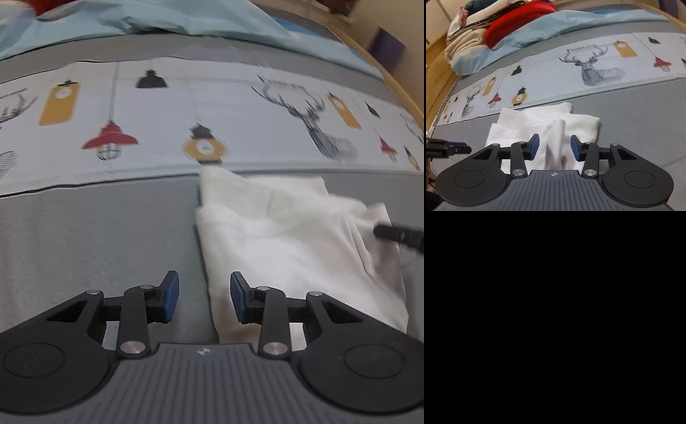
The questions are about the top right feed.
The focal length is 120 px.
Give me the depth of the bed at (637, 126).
204 millimeters
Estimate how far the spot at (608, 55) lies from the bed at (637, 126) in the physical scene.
270 millimeters
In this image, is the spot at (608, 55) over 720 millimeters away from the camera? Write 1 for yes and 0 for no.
0
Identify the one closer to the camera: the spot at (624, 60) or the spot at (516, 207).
The spot at (516, 207)
